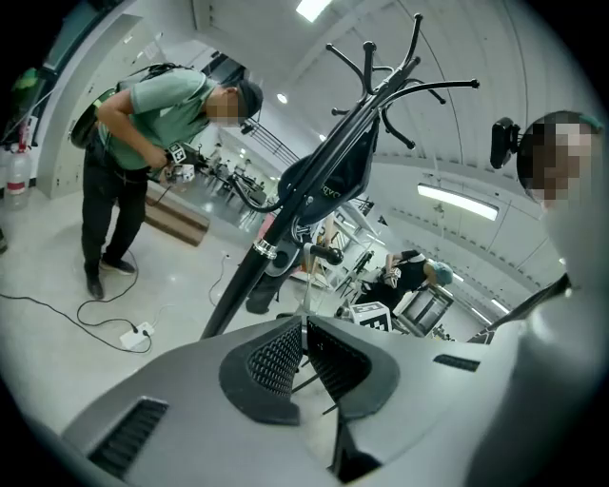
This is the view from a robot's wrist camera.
Q1. So how far away from us is the surface at (271, 374) in this picture? I need it in mm. Digits only.
A1. 64

Q2. Out of the surface at (256, 355) and the surface at (176, 272), which one is the farther away?
A2. surface at (176, 272)

Q3. Of the surface at (272, 232) and the surface at (168, 233), which lies nearer to the camera?
A3. surface at (272, 232)

Q4. From this vantage point, how far off is the surface at (370, 309)? I need it in mm. Digits only.
A4. 220

Q5. If I'm looking through this camera, how far away is the surface at (200, 316)? I need it in mm. Digits only.
A5. 949

Q6. How long would a straight line from the surface at (200, 316) to the surface at (168, 233) be? I need it in mm. Digits only.
A6. 1214

